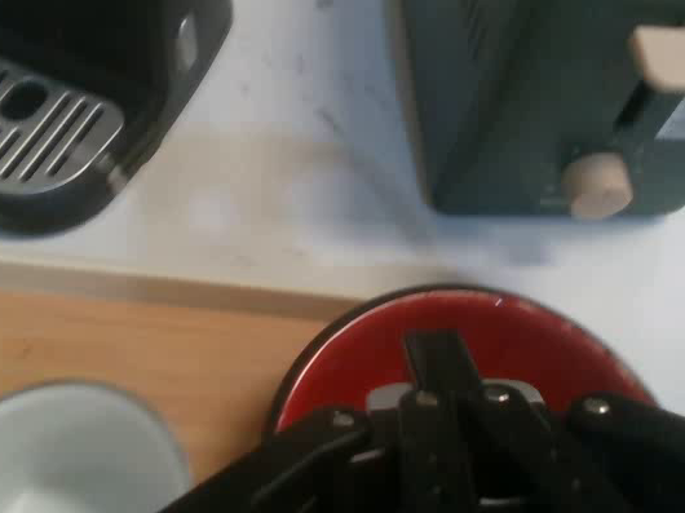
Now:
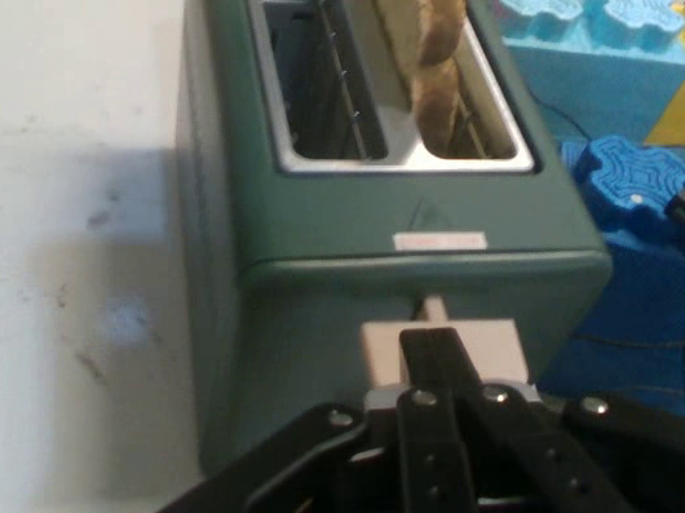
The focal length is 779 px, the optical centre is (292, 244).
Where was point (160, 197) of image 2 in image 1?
out of view
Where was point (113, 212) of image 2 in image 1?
out of view
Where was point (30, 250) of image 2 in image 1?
[269, 24]
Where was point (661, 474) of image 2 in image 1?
out of view
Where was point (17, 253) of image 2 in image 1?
[259, 27]
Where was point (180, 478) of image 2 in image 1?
[411, 212]
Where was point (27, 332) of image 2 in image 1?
[275, 91]
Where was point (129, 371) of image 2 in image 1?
[362, 127]
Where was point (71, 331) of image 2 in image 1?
[311, 92]
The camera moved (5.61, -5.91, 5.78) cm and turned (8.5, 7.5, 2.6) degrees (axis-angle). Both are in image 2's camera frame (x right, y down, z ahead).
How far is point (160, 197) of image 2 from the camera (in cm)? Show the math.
In image 1: out of view, so can't triangulate
Depth by eye ≈ 43.4 cm
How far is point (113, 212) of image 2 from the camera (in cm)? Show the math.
In image 1: out of view, so can't triangulate
Depth by eye ≈ 42.1 cm
